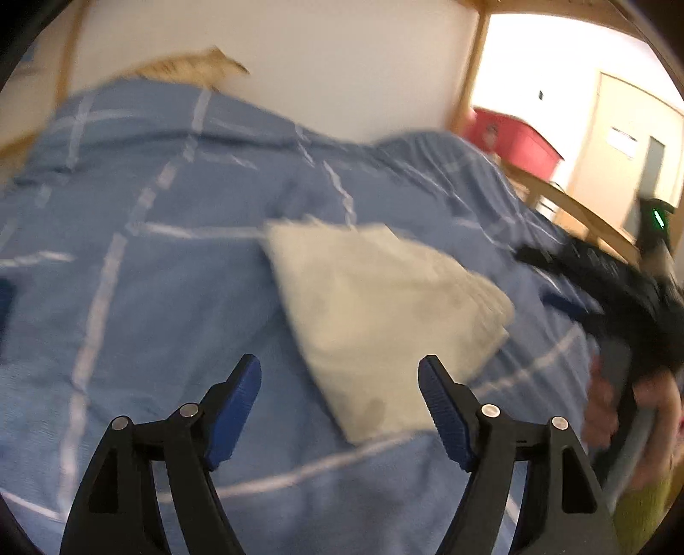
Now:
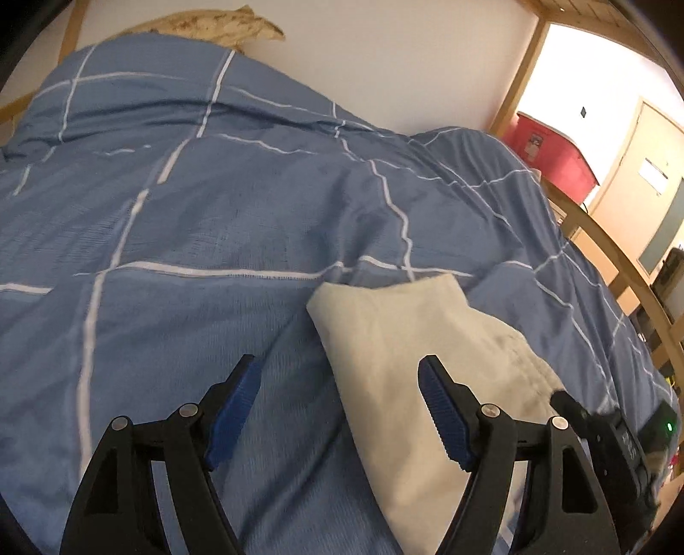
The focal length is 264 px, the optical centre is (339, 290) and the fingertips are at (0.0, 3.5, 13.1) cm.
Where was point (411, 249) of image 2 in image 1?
[357, 219]
